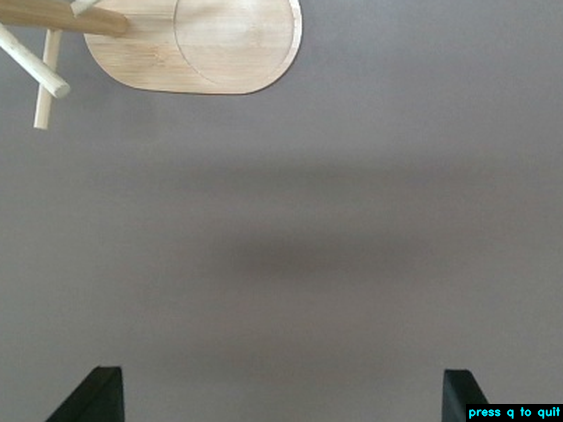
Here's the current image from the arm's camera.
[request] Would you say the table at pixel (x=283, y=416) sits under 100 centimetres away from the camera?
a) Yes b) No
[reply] a)
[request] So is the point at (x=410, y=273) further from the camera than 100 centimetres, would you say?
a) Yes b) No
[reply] b)
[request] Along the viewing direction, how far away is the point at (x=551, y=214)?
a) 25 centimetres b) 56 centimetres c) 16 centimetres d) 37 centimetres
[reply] b)
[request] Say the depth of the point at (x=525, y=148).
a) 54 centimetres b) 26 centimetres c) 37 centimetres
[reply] a)
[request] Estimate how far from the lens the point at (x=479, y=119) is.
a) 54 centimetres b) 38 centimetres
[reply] a)
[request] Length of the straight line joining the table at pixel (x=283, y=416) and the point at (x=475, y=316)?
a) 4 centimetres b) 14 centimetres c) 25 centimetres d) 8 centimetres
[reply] c)
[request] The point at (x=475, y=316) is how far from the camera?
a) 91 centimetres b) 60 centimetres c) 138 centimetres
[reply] b)
